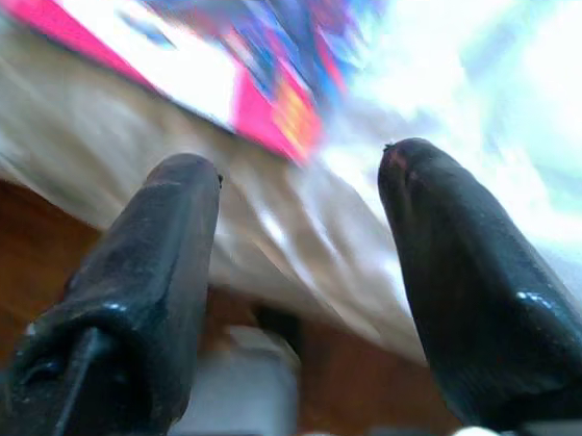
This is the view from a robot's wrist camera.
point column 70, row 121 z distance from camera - 26.9 centimetres.
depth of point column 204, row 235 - 8.1 centimetres.
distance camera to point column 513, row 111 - 24.6 centimetres.
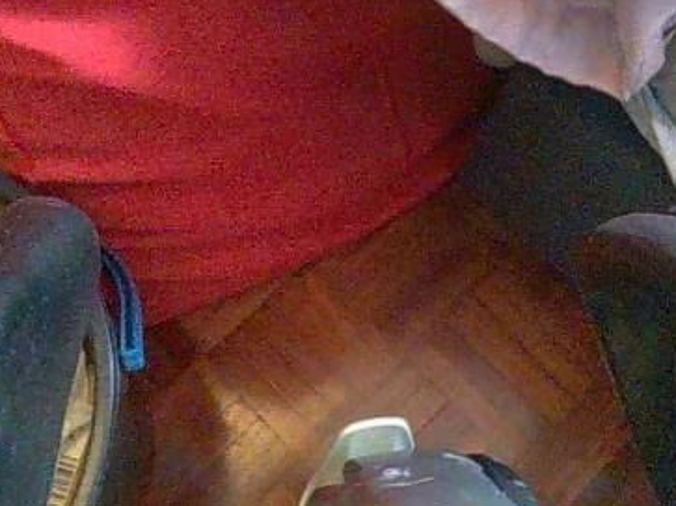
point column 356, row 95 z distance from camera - 51.0 centimetres.
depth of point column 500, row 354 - 67.1 centimetres.
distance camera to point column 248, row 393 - 64.4 centimetres.
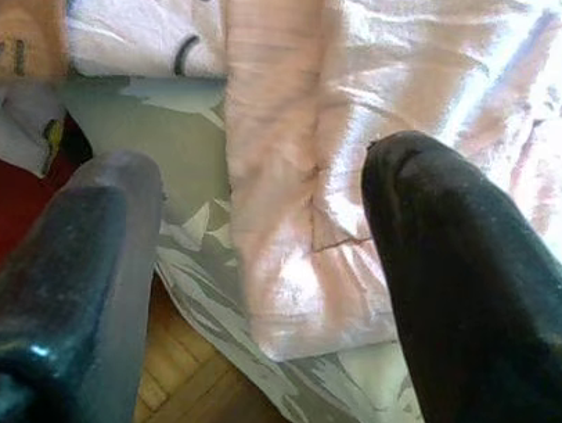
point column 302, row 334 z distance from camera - 24.1 centimetres.
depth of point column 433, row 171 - 7.9 centimetres.
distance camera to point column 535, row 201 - 23.1 centimetres.
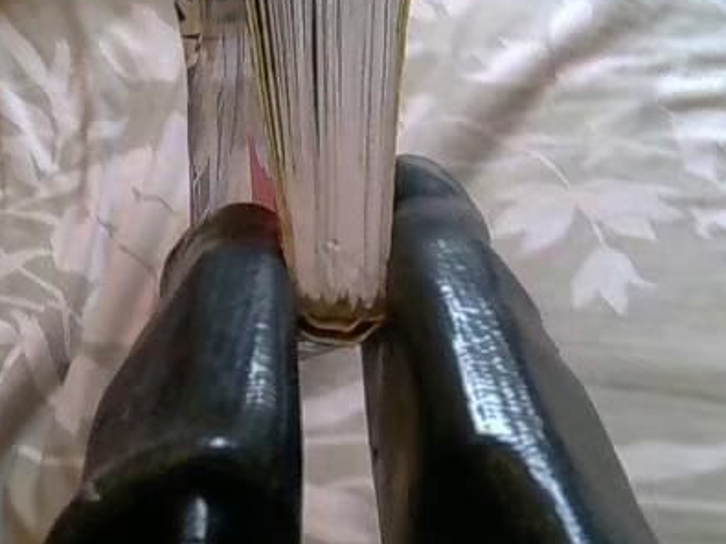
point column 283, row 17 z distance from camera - 6.8 centimetres.
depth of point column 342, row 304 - 7.6 centimetres.
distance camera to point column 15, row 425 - 26.2 centimetres.
